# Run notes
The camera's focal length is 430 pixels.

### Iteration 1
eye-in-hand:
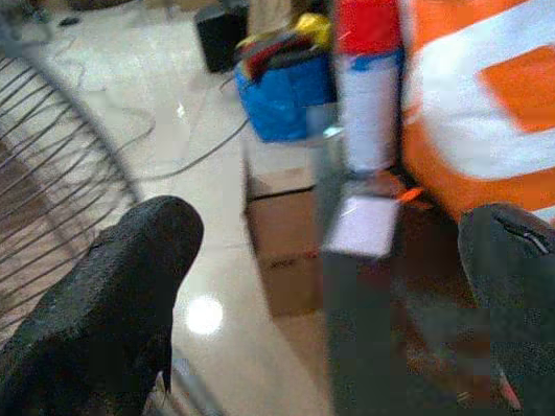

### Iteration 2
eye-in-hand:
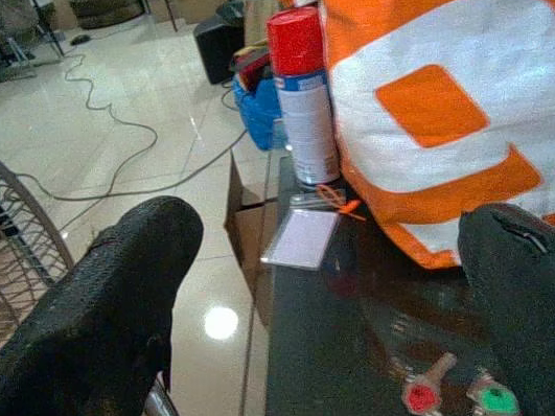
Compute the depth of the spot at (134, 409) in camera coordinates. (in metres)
0.073
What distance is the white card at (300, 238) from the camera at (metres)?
0.438
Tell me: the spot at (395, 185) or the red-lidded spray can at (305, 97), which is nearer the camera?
spot at (395, 185)
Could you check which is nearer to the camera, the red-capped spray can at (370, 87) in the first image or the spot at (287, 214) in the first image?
red-capped spray can at (370, 87) in the first image
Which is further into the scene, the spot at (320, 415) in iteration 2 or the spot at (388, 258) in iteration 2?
spot at (388, 258) in iteration 2
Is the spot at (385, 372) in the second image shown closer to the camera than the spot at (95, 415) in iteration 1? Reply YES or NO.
NO.
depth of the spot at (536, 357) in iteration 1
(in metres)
0.069
